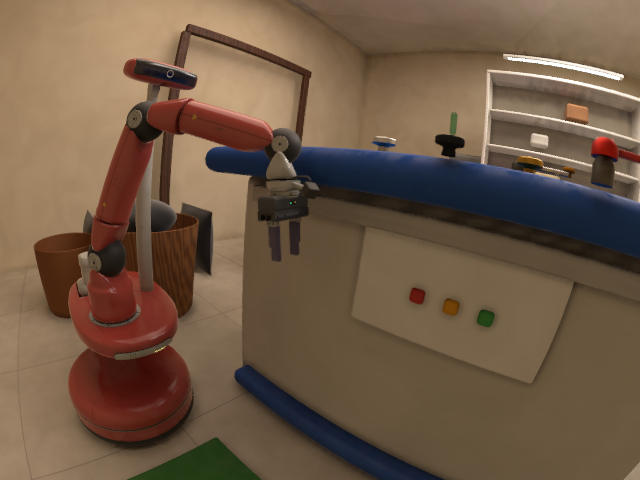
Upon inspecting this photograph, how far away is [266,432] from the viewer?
820 millimetres

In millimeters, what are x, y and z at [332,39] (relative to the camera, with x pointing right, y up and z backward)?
(190, 3051, -3625)

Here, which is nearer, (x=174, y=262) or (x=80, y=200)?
(x=174, y=262)

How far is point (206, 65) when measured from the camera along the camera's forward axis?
2361 millimetres

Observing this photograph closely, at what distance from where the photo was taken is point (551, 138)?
2245mm

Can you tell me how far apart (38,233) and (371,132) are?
15.581 feet

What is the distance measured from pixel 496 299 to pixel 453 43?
4.417 metres

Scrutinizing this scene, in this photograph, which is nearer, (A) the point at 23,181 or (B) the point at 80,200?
(A) the point at 23,181

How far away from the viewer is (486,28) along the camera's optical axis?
255.2 cm

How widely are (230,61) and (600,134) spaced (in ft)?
12.877

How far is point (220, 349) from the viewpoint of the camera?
124.8 cm

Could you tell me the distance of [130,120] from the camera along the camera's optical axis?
0.508m

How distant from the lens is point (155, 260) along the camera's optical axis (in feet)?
4.005

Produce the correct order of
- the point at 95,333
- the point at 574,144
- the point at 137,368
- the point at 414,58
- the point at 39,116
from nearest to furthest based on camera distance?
the point at 95,333, the point at 137,368, the point at 39,116, the point at 574,144, the point at 414,58

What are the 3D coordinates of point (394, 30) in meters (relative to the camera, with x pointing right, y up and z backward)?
(1.082, 3.042, -3.294)

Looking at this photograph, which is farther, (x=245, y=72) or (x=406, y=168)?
(x=245, y=72)

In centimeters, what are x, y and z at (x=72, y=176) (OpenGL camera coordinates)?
(-201.8, 51.8, -168.4)

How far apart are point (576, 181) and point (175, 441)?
12.236 ft

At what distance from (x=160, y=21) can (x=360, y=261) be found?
283.5cm

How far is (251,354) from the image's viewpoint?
105.5cm

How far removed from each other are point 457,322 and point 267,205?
459 millimetres

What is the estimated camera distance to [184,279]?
1.413 metres

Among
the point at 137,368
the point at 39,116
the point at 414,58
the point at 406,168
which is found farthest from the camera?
the point at 414,58
